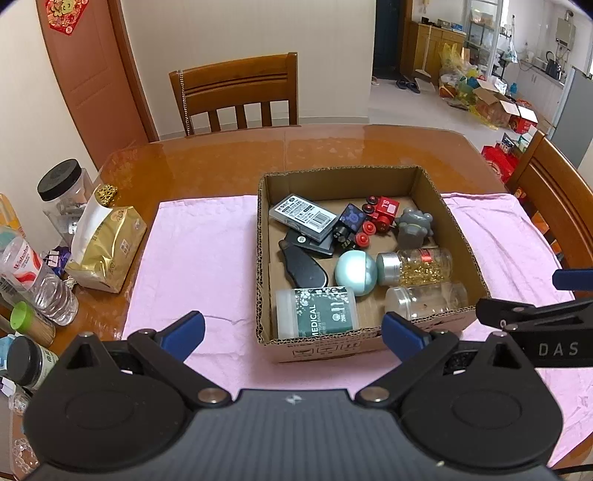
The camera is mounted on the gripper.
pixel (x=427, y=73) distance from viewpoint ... 279 cm
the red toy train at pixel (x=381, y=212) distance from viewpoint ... 37 cm
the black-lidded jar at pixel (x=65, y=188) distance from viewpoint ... 32 cm
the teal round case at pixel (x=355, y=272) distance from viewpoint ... 31 cm
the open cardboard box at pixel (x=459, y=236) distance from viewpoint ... 30 cm
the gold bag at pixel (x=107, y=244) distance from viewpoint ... 34 cm
